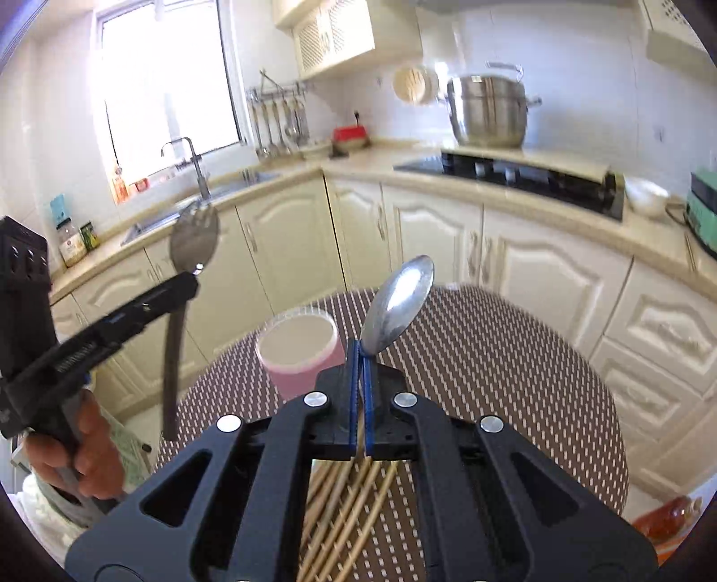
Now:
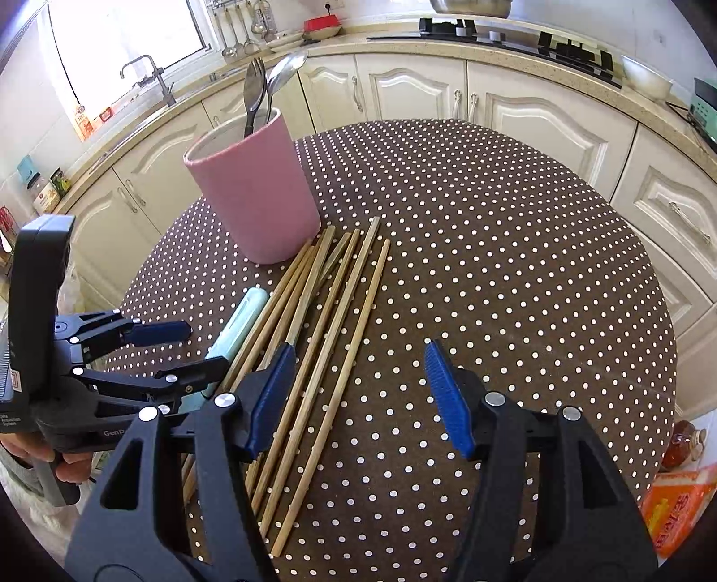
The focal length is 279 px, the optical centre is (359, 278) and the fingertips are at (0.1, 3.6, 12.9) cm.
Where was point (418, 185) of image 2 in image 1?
[430, 365]
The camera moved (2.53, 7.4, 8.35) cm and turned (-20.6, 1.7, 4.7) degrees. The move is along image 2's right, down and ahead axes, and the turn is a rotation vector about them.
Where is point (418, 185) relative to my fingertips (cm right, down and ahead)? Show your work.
Match in image 1: (430, 365)
Lens distortion: too large to triangulate
Depth ≈ 25.4 cm
Right of the camera ≈ 5.6 cm
Down from the camera ≈ -9.0 cm
Offset = (right, down, depth) - fingertips = (5.6, -9.0, 25.4) - (0.1, 3.6, 12.9) = (5.5, -12.6, 12.5) cm
Between the fingers? no
